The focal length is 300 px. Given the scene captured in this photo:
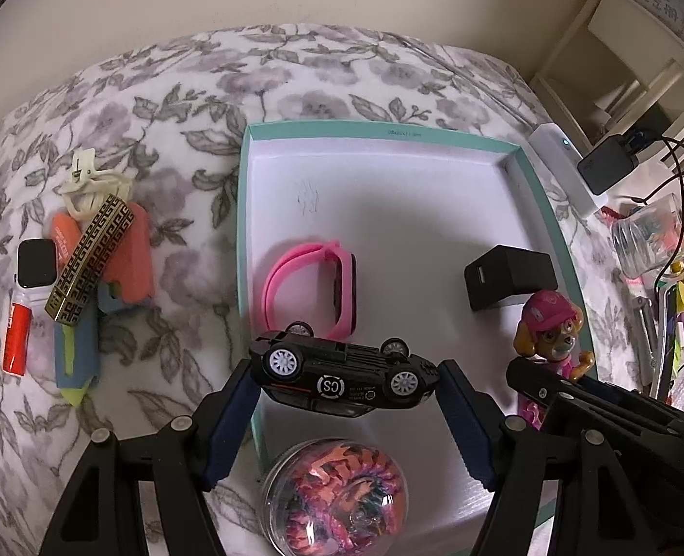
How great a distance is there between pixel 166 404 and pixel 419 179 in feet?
0.75

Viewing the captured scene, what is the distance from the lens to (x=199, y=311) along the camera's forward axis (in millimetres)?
160

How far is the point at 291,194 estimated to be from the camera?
0.628 feet

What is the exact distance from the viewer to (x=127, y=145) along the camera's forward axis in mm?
189

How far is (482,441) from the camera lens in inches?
2.60

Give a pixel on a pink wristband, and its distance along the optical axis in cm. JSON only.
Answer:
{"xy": [313, 288], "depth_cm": 17.2}

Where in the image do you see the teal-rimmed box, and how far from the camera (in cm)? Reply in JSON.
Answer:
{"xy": [386, 129], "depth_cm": 19.6}

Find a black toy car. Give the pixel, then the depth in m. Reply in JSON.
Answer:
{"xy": [342, 378], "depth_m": 0.099}

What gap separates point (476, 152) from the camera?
0.22 m

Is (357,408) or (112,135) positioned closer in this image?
(357,408)

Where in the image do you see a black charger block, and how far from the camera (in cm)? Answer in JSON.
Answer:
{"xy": [509, 284], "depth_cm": 14.8}

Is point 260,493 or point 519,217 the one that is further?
point 519,217

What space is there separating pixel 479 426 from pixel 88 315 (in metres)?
0.20

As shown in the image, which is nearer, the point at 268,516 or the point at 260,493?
the point at 268,516

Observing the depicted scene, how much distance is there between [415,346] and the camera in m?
0.17

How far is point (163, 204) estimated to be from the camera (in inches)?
7.02

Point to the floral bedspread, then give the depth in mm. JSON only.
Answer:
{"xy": [163, 114], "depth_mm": 204}

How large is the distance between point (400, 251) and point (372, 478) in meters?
0.13

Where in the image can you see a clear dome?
(335, 504)

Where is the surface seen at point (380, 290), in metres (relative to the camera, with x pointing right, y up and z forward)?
(0.023, -0.007, 0.178)

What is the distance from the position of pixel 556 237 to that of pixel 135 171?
0.34 meters

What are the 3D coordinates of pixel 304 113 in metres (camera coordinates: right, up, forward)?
(-0.032, 0.139, 0.223)

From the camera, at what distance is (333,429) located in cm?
14.7
